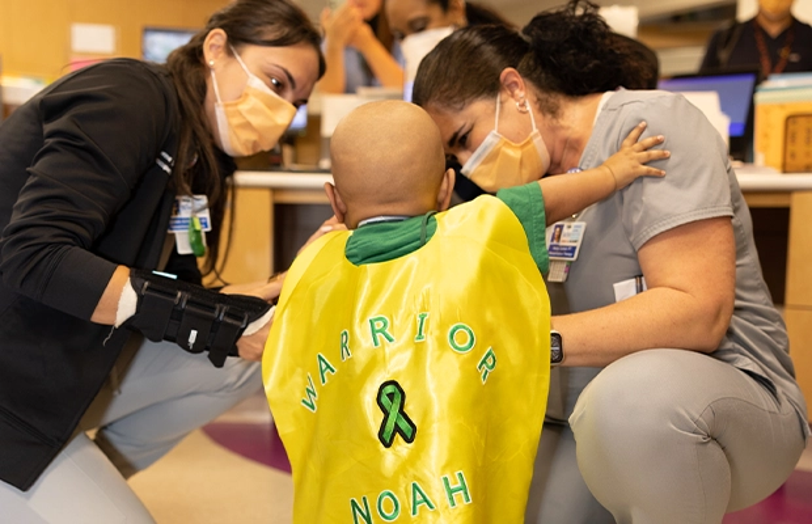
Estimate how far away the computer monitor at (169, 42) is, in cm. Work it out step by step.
Endpoints: (142, 33), (195, 33)
Physical size ≈ 26.6 cm
Size in the image = 195 - 142 = 53 px
Focal length ≈ 780 px
Distance = focal length × physical size / size in the image = 780 × 26.6 / 53 = 391.5 cm
